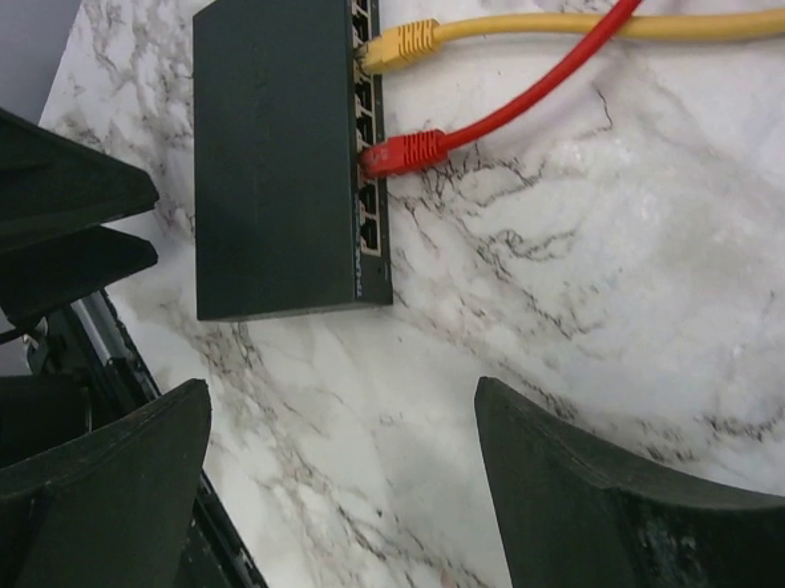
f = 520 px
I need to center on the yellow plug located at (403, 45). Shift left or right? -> right
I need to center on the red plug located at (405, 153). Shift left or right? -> right
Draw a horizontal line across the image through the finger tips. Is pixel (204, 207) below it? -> no
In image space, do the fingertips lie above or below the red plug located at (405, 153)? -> below
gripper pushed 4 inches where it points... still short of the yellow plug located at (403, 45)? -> yes
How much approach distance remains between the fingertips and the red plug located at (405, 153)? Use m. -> roughly 0.093 meters
